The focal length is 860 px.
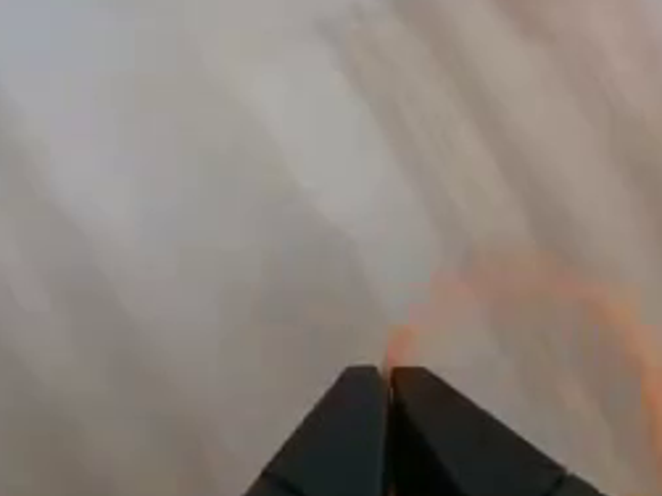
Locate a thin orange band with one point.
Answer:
[618, 370]

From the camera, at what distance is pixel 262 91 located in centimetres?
14.4

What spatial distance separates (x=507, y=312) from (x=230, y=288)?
1.85 inches

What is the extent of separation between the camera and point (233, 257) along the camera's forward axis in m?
0.141

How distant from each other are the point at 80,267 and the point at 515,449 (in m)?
0.084

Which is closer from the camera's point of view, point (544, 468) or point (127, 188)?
point (544, 468)

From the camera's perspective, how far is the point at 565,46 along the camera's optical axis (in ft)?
0.495

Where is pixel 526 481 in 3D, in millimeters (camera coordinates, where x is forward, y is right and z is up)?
(73, 17, -20)

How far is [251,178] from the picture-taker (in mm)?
143

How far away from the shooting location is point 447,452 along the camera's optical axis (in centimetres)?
7.9

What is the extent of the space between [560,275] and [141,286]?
71 millimetres

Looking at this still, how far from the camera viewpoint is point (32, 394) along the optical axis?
0.135m

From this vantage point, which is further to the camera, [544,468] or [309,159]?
[309,159]

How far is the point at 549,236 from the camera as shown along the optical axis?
147 mm

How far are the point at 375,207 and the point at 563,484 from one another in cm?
7.8

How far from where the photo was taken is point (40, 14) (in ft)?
0.464

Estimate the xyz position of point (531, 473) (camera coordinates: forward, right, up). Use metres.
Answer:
(0.074, 0.017, -0.020)
